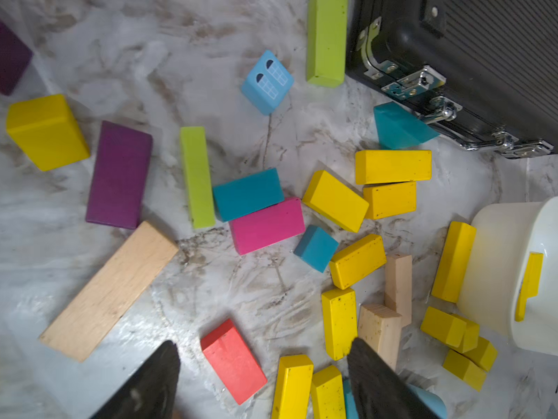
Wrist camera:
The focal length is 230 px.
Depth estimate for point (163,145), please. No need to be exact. 16 cm
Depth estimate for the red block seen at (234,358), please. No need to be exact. 18 cm
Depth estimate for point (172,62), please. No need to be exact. 16 cm
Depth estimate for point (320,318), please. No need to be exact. 23 cm
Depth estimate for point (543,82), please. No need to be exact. 25 cm
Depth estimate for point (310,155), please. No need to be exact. 22 cm
